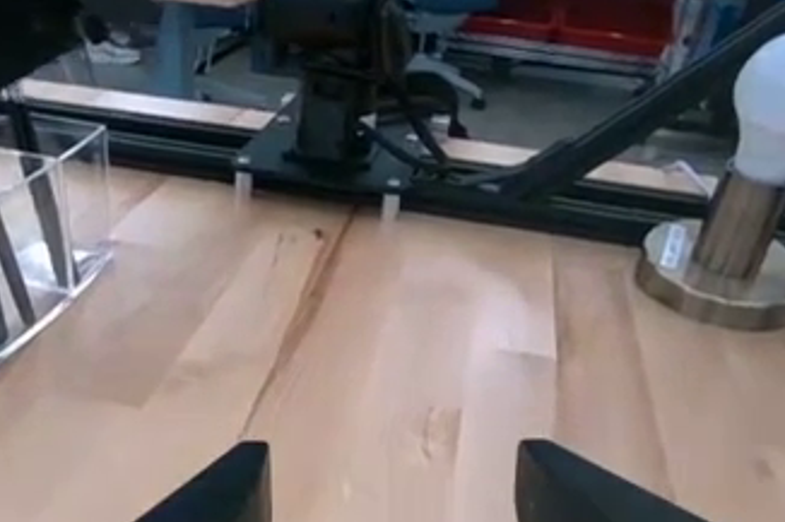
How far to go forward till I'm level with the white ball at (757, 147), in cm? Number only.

33.3

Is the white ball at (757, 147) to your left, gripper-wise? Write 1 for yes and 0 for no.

0

